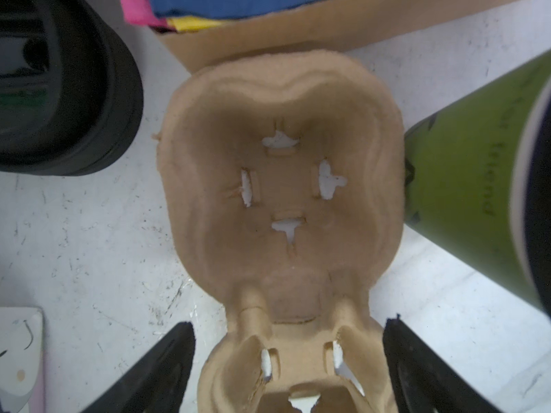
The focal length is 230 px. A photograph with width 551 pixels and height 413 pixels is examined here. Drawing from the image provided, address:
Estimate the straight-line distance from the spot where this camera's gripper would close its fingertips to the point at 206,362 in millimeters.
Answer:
37

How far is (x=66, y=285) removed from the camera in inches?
6.18

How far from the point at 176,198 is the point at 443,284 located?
17.2 cm

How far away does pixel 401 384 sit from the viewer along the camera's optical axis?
0.082 meters

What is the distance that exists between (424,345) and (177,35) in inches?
5.15

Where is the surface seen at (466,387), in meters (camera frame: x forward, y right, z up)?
(0.059, 0.050, -0.044)

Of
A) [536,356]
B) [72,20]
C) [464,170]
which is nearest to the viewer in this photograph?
[464,170]

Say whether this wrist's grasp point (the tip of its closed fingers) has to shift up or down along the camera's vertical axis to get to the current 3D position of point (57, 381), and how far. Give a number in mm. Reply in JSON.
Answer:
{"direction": "down", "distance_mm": 60}

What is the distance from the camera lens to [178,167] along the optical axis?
3.64 inches

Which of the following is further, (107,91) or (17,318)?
(17,318)

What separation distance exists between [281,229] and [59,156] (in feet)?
0.378

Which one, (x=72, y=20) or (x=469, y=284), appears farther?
(x=469, y=284)

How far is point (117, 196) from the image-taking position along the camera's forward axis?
0.149 m

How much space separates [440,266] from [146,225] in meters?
0.194

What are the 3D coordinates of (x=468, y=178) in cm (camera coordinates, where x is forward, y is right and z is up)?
(6.4, 5.7, 0.8)

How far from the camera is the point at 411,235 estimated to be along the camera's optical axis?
14.9 centimetres

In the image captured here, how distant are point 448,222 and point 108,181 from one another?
0.178 m

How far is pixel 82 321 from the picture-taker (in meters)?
0.160

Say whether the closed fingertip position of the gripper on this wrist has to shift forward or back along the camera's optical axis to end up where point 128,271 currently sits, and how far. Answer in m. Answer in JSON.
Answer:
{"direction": "forward", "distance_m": 0.059}

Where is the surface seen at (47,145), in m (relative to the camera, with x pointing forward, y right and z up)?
(0.111, -0.104, 0.026)

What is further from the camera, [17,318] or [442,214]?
[17,318]

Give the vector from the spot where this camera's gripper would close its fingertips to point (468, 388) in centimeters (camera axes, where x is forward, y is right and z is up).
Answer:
(-3.7, 4.5, 0.4)

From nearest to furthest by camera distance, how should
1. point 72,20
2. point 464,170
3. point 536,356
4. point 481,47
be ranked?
point 464,170, point 72,20, point 481,47, point 536,356

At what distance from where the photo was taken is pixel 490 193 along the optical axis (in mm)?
56

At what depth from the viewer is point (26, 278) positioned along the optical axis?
157 mm

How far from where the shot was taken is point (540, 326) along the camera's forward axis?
0.507 ft

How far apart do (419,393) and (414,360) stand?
0.010 meters
